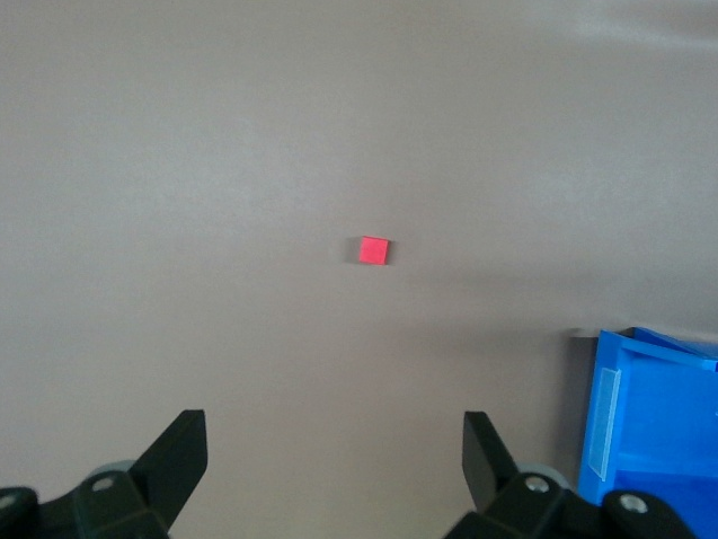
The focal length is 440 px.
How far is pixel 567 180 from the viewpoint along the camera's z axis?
61.5cm

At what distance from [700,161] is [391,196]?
0.439 metres

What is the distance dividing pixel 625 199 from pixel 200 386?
679mm

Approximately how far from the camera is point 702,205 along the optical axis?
61.3 cm

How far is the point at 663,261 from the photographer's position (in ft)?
2.033

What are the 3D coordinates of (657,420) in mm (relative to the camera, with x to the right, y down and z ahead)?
(445, 224, 638)

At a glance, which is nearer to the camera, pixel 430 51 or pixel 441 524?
pixel 430 51

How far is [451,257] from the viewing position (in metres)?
0.629

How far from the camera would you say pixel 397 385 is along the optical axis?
2.126 feet

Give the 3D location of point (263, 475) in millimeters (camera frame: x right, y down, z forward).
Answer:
(-147, 317, 667)

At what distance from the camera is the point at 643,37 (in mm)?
595

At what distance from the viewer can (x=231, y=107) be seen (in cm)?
61.9

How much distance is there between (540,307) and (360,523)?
0.431m

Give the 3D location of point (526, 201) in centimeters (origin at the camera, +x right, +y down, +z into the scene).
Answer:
(23.9, -9.7, 61.9)

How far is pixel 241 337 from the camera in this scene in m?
0.649

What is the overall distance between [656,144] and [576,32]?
0.634 feet

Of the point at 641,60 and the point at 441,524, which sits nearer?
the point at 641,60

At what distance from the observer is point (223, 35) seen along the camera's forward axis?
61.1 centimetres

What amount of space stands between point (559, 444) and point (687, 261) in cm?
32.6

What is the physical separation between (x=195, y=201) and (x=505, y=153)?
1.470ft

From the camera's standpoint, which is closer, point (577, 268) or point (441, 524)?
point (577, 268)
